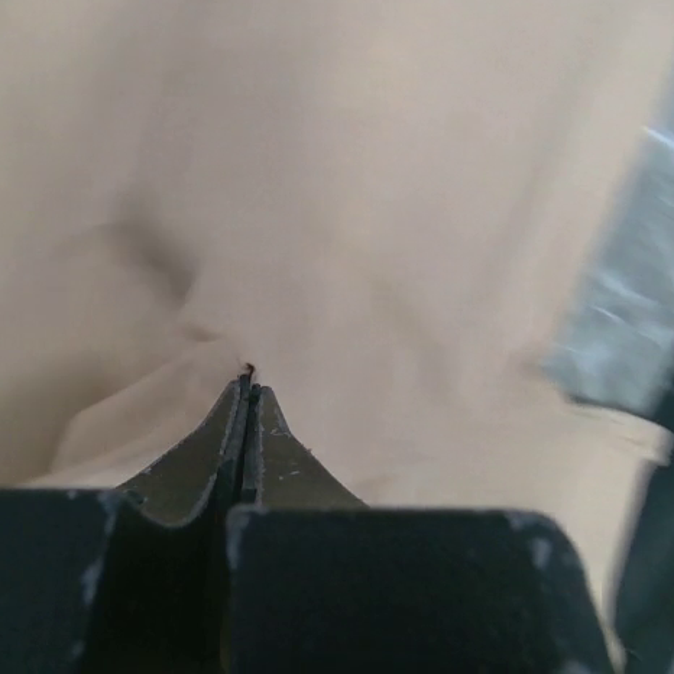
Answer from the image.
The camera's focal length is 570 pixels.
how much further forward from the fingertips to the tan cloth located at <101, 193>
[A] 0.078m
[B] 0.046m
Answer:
A
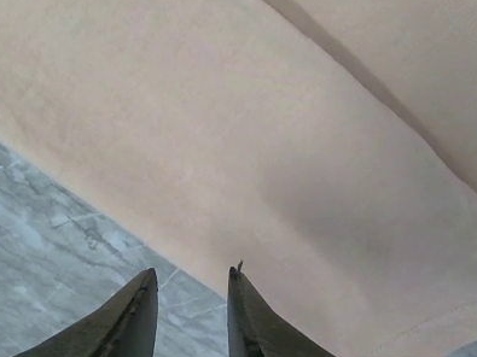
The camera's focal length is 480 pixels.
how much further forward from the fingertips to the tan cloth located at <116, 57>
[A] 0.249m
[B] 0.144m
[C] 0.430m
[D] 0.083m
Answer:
D
